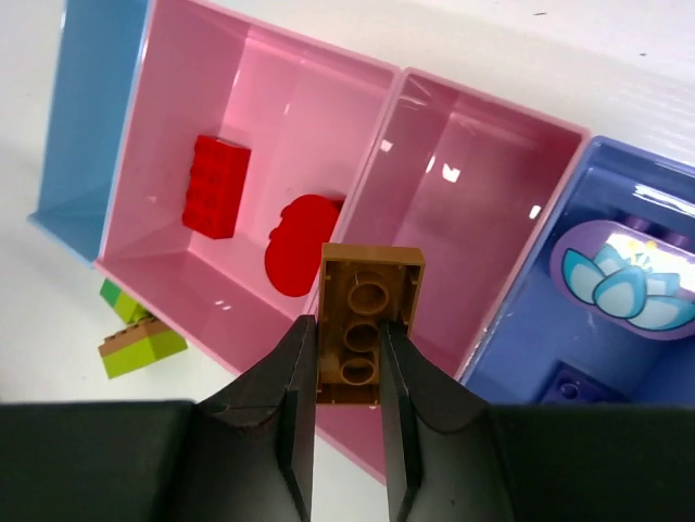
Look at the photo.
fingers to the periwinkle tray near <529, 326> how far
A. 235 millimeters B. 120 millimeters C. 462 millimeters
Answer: B. 120 millimeters
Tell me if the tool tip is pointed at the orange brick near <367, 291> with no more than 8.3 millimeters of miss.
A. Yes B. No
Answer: B. No
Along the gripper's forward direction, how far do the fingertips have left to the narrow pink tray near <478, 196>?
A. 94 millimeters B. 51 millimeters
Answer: A. 94 millimeters
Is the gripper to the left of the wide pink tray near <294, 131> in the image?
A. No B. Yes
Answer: A. No
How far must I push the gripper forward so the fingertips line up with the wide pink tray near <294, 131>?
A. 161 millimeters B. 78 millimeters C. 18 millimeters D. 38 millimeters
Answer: A. 161 millimeters
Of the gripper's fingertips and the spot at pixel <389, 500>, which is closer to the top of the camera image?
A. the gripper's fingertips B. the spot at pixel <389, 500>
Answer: A. the gripper's fingertips
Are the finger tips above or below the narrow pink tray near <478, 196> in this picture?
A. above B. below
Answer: B. below
